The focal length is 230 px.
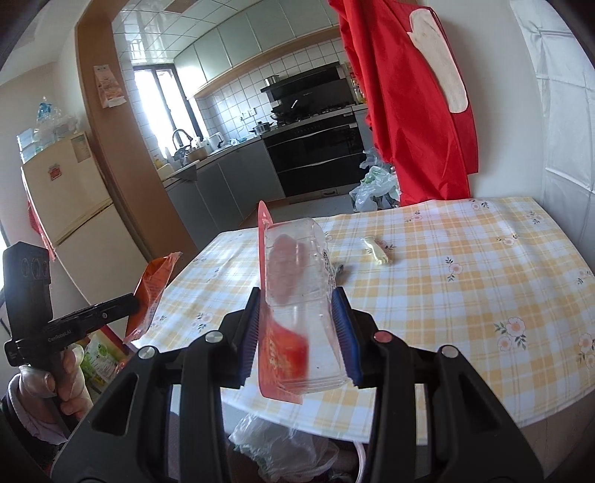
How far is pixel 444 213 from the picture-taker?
0.523 m

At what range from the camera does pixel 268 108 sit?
237.4cm

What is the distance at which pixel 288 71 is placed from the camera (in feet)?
6.745

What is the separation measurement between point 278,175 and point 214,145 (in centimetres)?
101.7

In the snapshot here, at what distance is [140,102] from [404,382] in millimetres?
2696

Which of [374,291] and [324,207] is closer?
[374,291]

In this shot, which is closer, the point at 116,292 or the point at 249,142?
the point at 116,292

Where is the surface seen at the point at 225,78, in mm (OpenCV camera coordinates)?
(-837, -1854, 2094)

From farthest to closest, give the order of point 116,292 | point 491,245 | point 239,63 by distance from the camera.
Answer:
point 239,63 > point 116,292 > point 491,245

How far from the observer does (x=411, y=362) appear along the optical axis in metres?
0.061

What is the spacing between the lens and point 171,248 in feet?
4.287

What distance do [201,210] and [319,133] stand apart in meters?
1.199

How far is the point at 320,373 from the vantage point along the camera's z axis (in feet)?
0.303

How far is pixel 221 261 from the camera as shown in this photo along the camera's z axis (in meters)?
0.729

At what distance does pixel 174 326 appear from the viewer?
19.62 inches

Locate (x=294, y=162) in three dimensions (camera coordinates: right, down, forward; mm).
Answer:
(-35, -723, 2115)

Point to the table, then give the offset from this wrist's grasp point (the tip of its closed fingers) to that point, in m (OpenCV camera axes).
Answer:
(465,297), offset (0.286, 0.066, 0.177)

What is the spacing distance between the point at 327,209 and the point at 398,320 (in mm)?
1693
